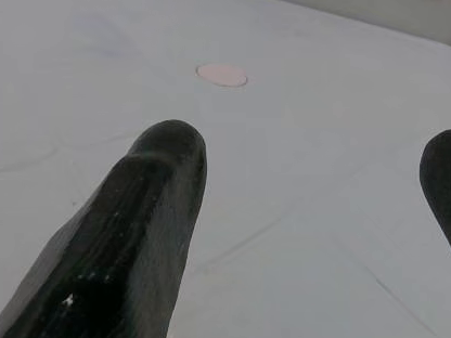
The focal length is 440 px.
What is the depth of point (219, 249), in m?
0.225
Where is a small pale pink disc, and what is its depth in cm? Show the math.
Location: (220, 74)
Edges: (196, 72), (247, 77)
Span in pixels = √((247 - 196)² + (77 - 72)²) = 51 px
Real span ≈ 5.0 cm
Distance from the camera = focal length · real span / span in pixels = 440 · 5.0 / 51 = 43.1 cm
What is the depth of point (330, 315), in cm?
20.7
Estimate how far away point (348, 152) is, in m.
0.357
